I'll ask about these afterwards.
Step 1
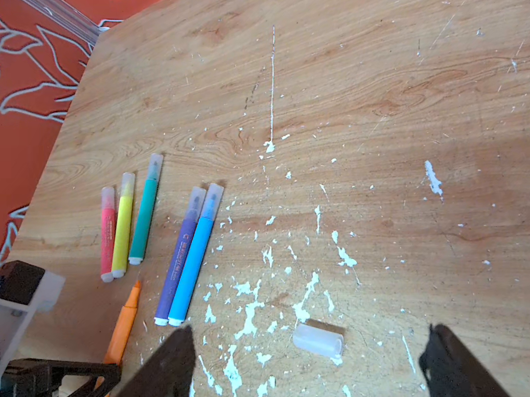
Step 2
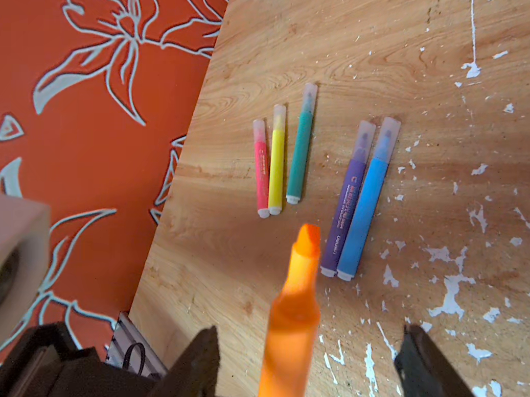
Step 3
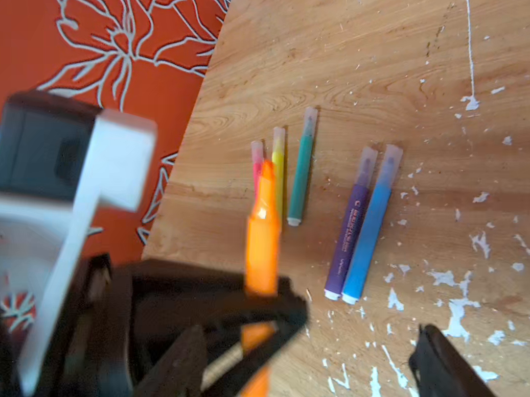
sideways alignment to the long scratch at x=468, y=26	150 millimeters to the right
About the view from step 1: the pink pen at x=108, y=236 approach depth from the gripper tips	292 millimeters
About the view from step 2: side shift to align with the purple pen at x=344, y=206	33 millimeters to the right
